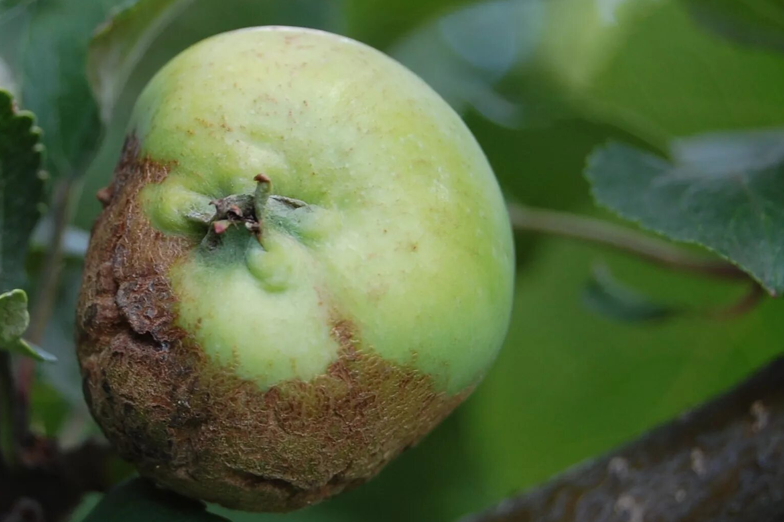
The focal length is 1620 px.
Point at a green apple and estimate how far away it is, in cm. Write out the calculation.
Location: (288, 269)
Opposite edges: (215, 497), (361, 45)
Size in the image = √((361 - 215)² + (497 - 45)²) = 475 px
Real size ≈ 5.4 cm
Depth = focal length · real size / size in the image = 1620 · 5.4 / 475 = 18.4 cm
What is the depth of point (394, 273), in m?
0.180
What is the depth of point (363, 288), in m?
0.179
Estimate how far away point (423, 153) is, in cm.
18.7
